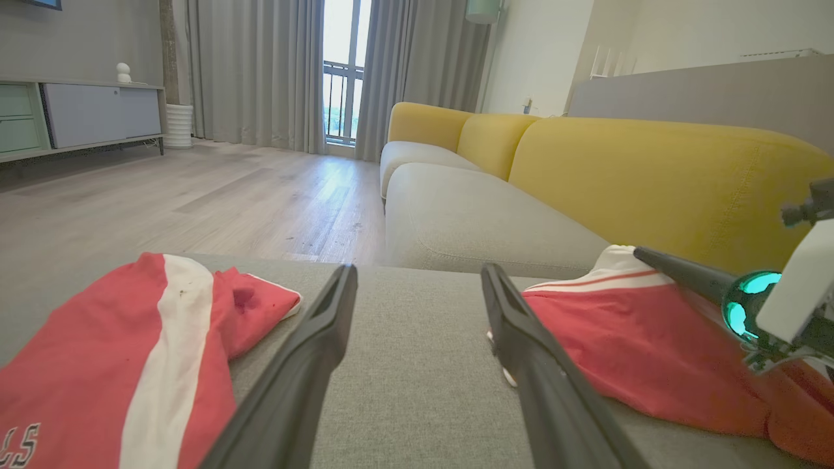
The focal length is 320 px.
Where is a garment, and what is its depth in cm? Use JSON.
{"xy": [655, 355], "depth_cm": 24.6}
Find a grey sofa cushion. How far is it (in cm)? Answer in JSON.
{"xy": [464, 222], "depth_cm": 74.0}
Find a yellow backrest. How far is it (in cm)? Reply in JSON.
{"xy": [675, 187], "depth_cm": 72.2}
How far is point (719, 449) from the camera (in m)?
0.23
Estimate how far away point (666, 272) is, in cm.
25.6
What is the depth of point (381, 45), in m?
3.19
